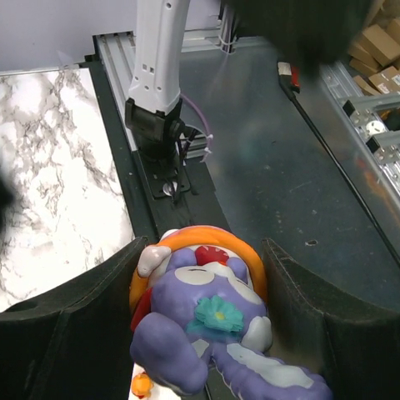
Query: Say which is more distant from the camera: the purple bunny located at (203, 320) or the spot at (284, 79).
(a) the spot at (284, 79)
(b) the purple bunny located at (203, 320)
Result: a
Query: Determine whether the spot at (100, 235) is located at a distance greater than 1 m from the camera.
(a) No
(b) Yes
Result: a
